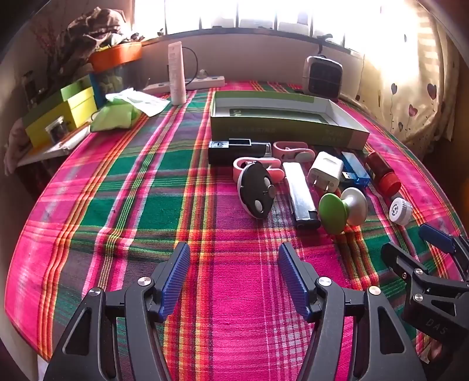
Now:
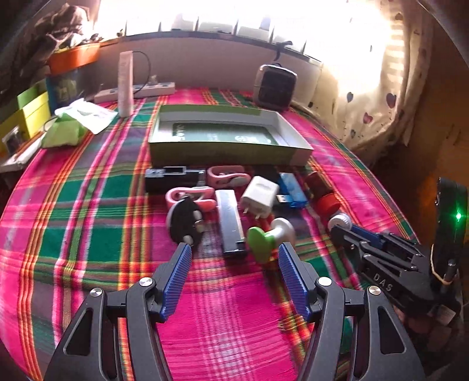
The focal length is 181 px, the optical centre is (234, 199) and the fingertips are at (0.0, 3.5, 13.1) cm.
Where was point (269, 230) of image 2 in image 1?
[342, 199]
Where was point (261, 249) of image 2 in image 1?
[336, 216]
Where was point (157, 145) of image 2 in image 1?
[218, 120]
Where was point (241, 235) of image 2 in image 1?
[311, 206]
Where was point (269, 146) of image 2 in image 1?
[328, 125]
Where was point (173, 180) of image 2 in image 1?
[239, 151]
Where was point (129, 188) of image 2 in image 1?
[189, 160]
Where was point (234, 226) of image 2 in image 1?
[304, 196]
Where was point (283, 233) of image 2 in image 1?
[356, 202]
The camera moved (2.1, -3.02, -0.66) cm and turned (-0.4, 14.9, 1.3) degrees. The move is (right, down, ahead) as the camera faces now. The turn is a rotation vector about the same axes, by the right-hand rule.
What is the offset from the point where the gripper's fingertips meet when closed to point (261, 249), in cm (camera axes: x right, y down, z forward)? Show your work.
In image 1: (336, 216)
Lens distortion: significant, but it mostly cancels in the depth
Corrected for the turn = (336, 216) rotated by (0.4, -14.9, -1.3) degrees = (281, 211)
Shift in y = 211 - 249 = -38 px
Pixels from centre = 211 - 199 = 12 px
Depth = (focal length × move down - pixels from centre × move ahead) / shift = (181 × (-3.02) - 12 × (-0.66)) / (-38) = (-546.62 - (-7.92)) / (-38) = -538.7 / (-38) = 14.2 cm
Right of the camera ≈ 2.2 cm
Down from the camera ≈ 4.1 cm
Offset = (right, down, depth) - fingertips = (2.2, 4.1, 14.2) - (0.0, 3.5, 13.1) = (2.2, 0.6, 1.1) cm
Between the fingers? maybe
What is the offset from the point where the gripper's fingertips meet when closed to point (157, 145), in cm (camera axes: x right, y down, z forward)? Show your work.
In image 1: (218, 120)
Lens distortion: significant, but it mostly cancels in the depth
Corrected for the turn = (218, 120) rotated by (0.4, -14.9, -1.3) degrees = (166, 115)
Shift in y = 115 - 145 = -30 px
Pixels from centre = 115 - 199 = -84 px
Depth = (focal length × move down - pixels from centre × move ahead) / shift = (181 × (-3.02) - (-84) × (-0.66)) / (-30) = (-546.62 - 55.44) / (-30) = -602.06 / (-30) = 20.1 cm
Right of the camera ≈ -9.5 cm
Down from the camera ≈ -6.7 cm
Offset = (right, down, depth) - fingertips = (-9.5, -6.7, 20.1) - (0.0, 3.5, 13.1) = (-9.5, -10.2, 7.0) cm
Between the fingers? no
